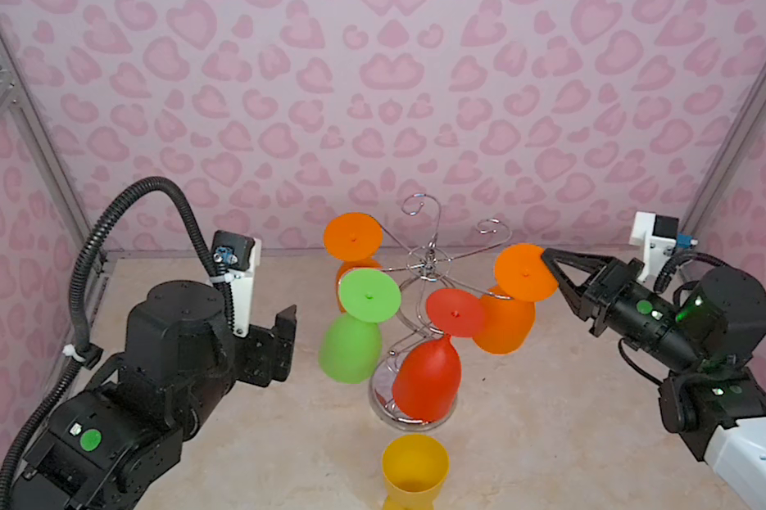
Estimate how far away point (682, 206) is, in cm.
118.9
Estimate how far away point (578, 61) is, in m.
0.97
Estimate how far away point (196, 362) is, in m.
0.46
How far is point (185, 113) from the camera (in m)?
1.03
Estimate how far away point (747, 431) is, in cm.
54.1
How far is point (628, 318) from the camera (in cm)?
64.7
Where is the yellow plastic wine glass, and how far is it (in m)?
(414, 473), 0.850 m
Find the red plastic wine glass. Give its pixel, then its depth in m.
(425, 383), 0.771 m
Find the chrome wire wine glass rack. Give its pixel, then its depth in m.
(428, 271), 0.774 m
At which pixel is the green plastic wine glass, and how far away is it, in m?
(349, 342), 0.794 m
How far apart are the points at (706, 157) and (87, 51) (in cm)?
106.3
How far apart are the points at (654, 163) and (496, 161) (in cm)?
28.9
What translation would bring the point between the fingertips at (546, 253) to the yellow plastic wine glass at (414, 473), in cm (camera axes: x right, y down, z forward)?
-14.1, 29.5, 13.2
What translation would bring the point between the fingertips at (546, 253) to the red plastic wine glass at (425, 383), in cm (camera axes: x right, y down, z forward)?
-13.5, 15.9, 5.3
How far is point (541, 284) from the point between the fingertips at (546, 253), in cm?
4.1
